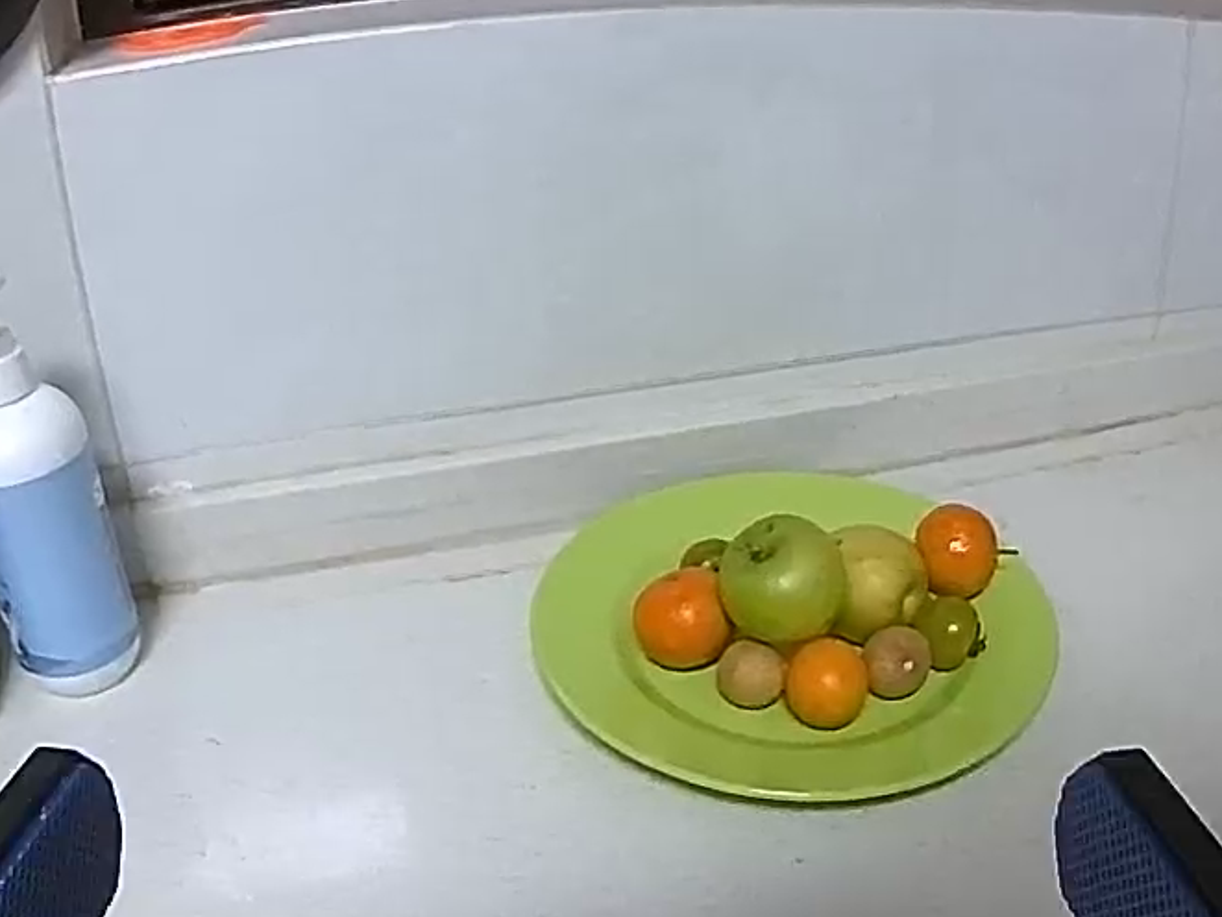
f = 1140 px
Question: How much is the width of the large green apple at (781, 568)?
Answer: 5 centimeters

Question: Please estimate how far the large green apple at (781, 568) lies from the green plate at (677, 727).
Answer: 7 centimeters

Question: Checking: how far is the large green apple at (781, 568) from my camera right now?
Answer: 43 centimeters

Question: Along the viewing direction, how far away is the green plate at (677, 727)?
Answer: 42 centimeters

